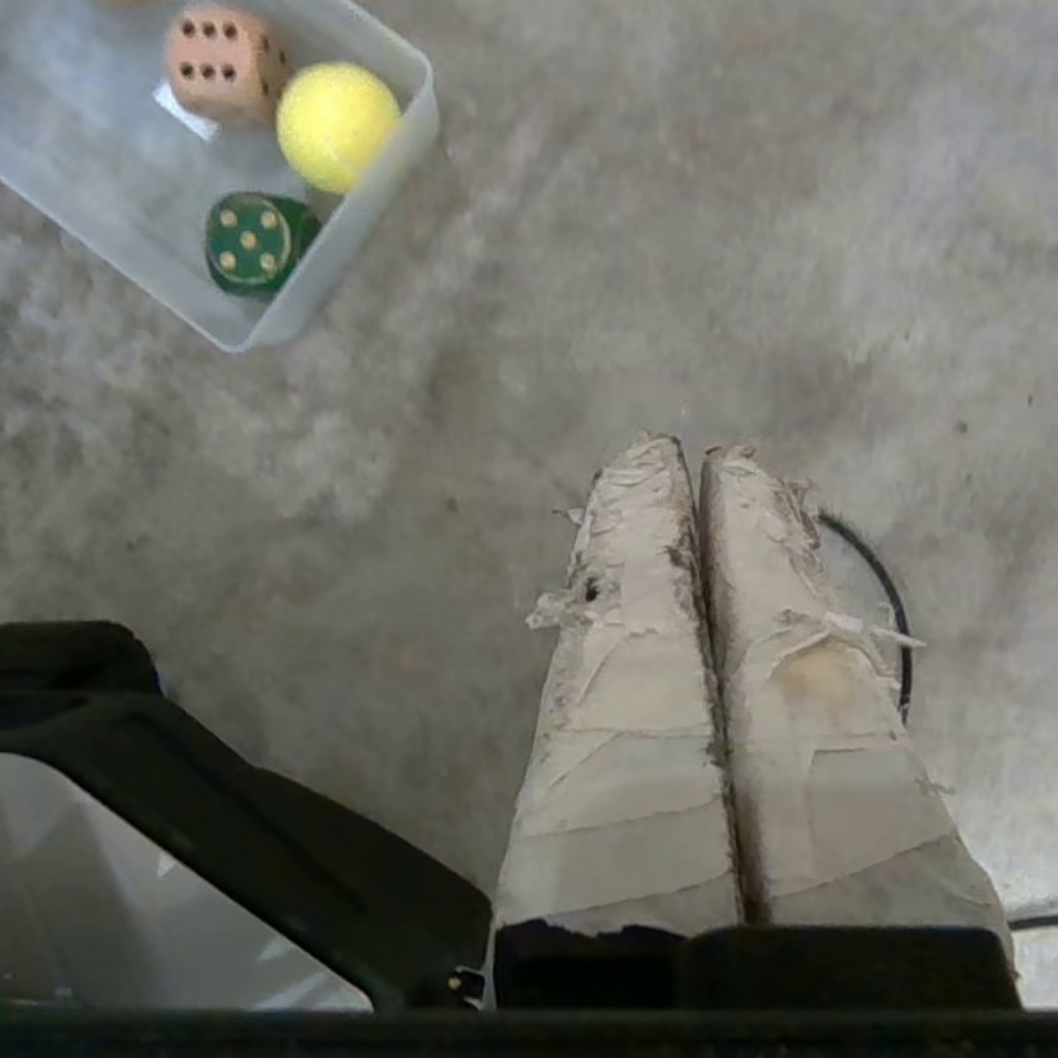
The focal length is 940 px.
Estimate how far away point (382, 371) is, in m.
0.56
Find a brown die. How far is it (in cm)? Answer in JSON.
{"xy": [225, 53], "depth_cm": 49.2}
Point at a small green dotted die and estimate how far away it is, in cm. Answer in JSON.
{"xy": [263, 229], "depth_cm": 50.0}
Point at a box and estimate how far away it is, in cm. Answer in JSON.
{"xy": [22, 75], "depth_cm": 54.9}
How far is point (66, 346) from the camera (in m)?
0.56
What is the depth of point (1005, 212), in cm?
53.6
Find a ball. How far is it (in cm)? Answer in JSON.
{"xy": [335, 119], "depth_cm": 48.9}
